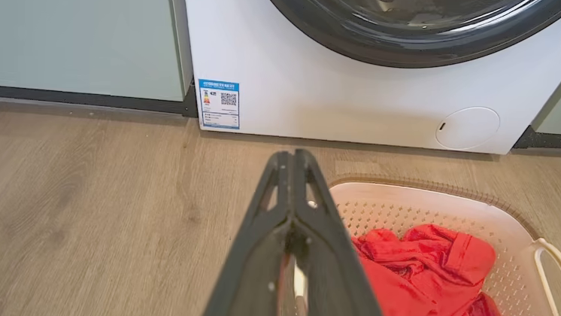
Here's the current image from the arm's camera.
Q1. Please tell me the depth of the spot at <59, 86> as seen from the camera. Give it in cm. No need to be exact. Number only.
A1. 66

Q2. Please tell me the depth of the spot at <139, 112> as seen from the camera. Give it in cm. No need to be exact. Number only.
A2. 76

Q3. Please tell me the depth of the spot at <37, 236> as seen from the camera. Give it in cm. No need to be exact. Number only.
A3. 59

